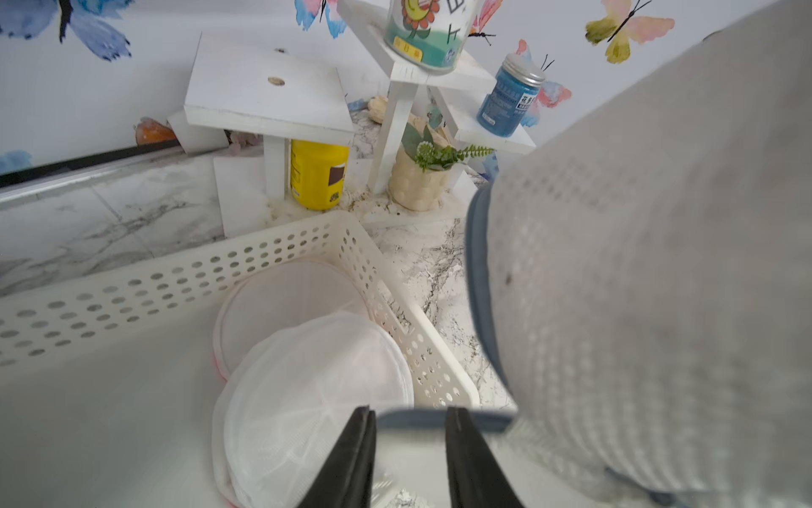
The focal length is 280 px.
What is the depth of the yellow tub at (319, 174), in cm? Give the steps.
True size: about 7.1 cm
Edge pixels: (289, 173), (343, 180)
Size in the image = sqrt((343 - 289)^2 + (180 - 173)^2) = 54 px
Distance from the camera = focal length * true size / size in the image = 280 * 7.1 / 54 = 36.8 cm
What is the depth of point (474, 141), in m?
0.424
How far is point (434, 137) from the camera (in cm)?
44.3
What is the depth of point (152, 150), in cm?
40.6
